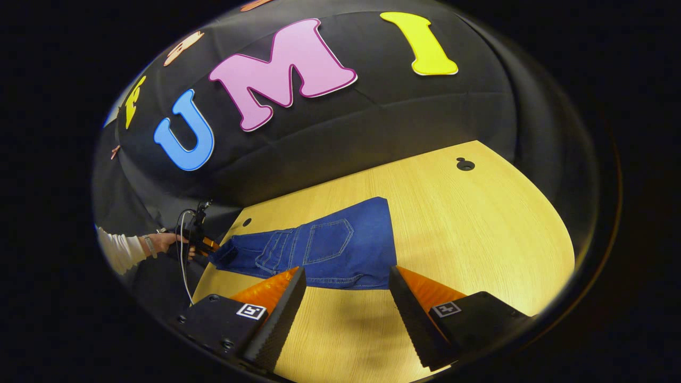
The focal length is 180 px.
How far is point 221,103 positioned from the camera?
1.095 ft

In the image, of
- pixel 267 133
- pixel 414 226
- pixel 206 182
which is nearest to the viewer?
pixel 414 226

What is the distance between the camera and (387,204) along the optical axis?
36.2 cm

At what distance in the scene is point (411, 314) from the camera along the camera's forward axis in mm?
74

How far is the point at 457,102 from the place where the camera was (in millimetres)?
332

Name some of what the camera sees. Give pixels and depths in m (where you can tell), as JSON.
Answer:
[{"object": "jeans", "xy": [318, 250], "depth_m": 0.330}, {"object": "white sleeve", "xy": [119, 250]}]

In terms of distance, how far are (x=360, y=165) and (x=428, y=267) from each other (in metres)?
0.404

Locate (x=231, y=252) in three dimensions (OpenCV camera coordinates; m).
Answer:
(-0.382, 0.224, 0.468)

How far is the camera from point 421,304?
2.97 inches

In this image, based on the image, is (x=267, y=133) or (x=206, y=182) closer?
(x=267, y=133)

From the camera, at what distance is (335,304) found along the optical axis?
0.763ft

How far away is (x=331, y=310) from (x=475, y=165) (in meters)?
0.506

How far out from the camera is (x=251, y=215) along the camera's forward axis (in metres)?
0.671

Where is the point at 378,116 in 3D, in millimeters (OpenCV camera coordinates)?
(94, -237, 395)

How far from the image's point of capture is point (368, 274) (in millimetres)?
241

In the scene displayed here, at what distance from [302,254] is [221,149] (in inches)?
18.40

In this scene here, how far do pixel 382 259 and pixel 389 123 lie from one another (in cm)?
38.1

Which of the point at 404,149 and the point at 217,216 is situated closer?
the point at 404,149
